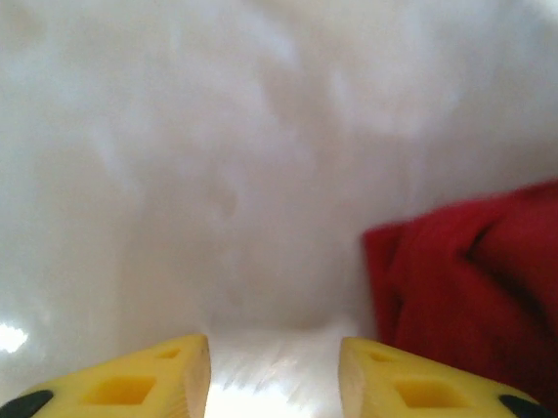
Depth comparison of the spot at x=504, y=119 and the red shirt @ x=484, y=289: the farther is the spot at x=504, y=119.
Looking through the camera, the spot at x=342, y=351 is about 9.1 centimeters away.
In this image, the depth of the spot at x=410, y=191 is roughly 10.4 centimeters.
